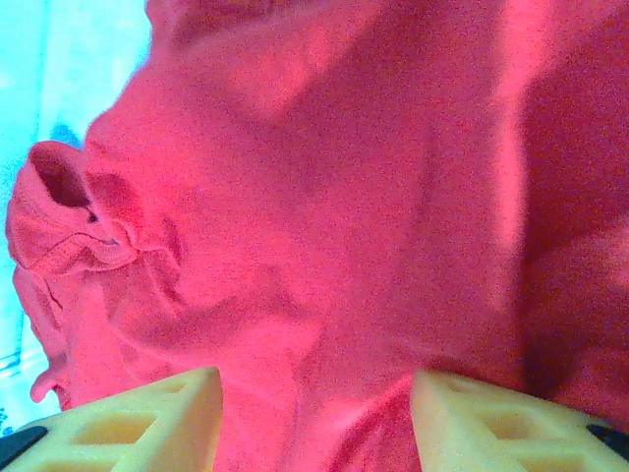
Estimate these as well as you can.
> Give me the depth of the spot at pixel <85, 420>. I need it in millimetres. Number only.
66
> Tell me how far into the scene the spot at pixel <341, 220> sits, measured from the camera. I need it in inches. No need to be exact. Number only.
4
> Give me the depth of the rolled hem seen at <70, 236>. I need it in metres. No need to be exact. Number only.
0.23
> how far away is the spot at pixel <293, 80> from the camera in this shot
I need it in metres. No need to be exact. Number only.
0.11
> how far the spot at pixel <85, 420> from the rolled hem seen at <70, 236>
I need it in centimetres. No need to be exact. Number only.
20
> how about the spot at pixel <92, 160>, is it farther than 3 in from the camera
yes
